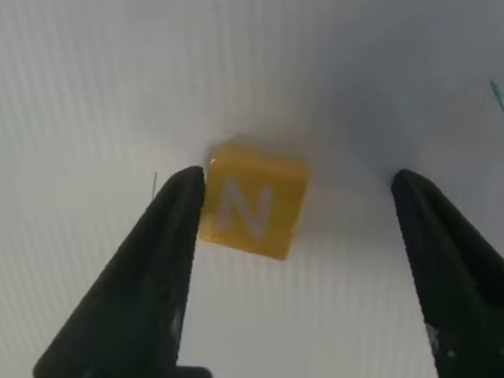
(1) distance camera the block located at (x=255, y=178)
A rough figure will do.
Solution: The camera sees the block located at (x=255, y=178) at a depth of 12 cm.
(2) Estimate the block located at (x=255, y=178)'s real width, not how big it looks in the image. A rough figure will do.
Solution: A grasp on the block located at (x=255, y=178) requires a jaw opening of about 3 cm.
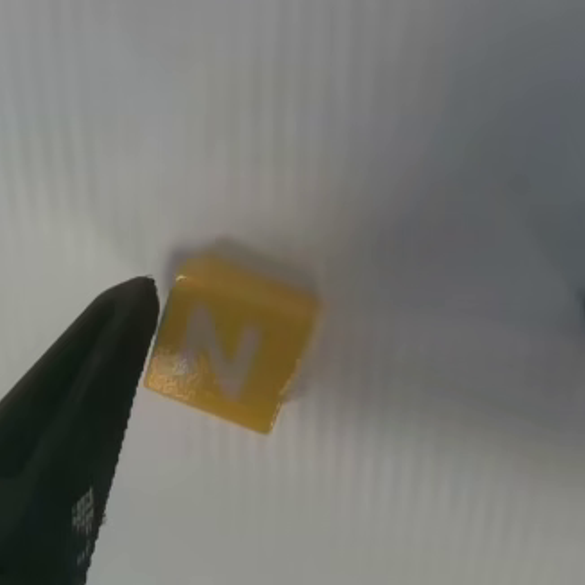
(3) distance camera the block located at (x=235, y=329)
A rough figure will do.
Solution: The camera sees the block located at (x=235, y=329) at a depth of 12 cm.
